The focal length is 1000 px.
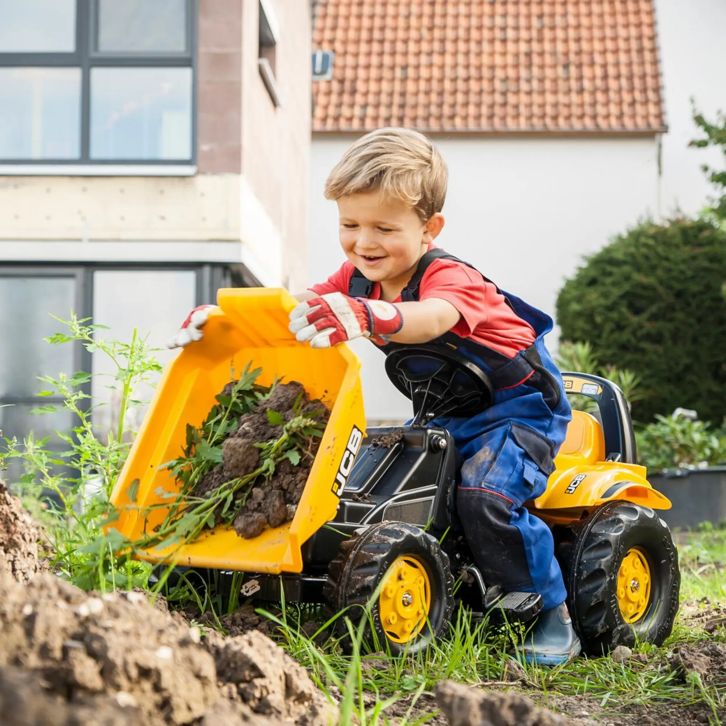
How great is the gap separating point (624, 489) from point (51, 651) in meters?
2.24

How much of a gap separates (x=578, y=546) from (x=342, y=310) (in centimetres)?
123

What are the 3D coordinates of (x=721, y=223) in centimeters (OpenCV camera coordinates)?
(542, -211, 1507)

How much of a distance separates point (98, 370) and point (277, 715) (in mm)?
6486

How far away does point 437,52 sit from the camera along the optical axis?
20578mm

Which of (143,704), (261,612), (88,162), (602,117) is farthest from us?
(602,117)

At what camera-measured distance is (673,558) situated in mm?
3340

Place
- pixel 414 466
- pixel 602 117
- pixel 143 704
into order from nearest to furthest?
pixel 143 704, pixel 414 466, pixel 602 117

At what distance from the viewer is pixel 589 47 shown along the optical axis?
20.2m

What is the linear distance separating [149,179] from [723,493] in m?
5.33

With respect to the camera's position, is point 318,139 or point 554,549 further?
point 318,139

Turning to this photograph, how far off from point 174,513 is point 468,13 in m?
20.3

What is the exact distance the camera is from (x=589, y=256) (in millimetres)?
14930

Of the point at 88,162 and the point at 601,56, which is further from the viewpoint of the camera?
the point at 601,56

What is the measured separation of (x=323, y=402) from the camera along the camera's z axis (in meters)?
2.82

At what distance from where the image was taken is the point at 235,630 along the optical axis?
2.58m

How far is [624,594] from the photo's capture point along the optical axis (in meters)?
3.17

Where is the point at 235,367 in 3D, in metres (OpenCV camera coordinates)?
(-0.39, 0.01, 3.02)

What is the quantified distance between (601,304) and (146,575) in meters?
11.6

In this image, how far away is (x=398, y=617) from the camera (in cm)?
254

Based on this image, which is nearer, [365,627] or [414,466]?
[365,627]

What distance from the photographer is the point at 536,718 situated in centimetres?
158

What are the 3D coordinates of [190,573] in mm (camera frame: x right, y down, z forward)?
(-513, 627, 2963)
